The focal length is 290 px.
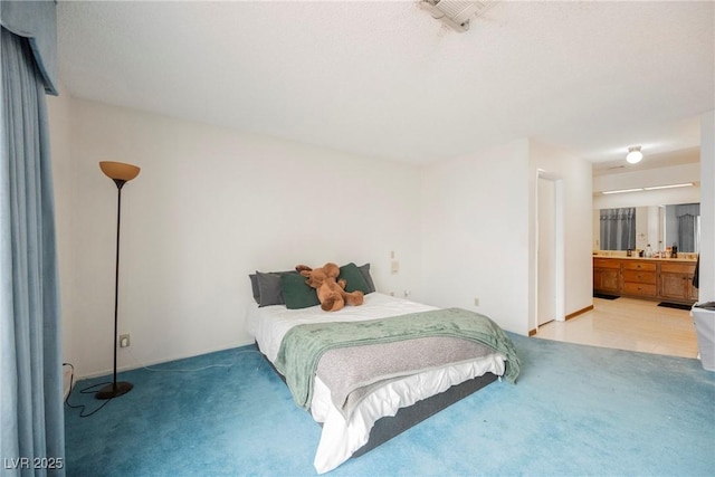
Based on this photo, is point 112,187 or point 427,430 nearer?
point 427,430

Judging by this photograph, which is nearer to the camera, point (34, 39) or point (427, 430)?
point (34, 39)

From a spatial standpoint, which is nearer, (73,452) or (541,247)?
(73,452)

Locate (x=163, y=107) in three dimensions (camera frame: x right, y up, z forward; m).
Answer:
(-1.84, 1.24, 2.72)

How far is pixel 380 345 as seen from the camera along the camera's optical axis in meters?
1.90

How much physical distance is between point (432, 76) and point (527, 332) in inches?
124

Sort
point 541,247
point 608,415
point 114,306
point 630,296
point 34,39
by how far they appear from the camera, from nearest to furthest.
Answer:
1. point 34,39
2. point 608,415
3. point 114,306
4. point 541,247
5. point 630,296

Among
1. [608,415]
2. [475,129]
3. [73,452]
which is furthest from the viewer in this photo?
[475,129]

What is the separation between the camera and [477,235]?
4137mm

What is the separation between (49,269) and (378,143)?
3.29 m

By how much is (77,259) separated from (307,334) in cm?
219

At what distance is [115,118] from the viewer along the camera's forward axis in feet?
8.77

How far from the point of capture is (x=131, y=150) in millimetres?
2740

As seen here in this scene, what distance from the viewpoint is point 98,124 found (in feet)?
8.55

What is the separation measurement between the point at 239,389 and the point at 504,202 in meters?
3.68

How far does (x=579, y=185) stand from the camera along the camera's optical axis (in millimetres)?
4473

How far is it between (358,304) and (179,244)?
1966mm

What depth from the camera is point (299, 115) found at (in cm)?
291

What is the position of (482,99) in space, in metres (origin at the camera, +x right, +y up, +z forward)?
(1.12, 1.25, 2.58)

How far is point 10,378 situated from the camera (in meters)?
1.02

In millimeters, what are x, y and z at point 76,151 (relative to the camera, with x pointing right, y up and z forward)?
(-2472, 767, 2516)

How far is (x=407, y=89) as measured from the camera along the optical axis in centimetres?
241

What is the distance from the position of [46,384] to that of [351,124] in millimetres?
2988
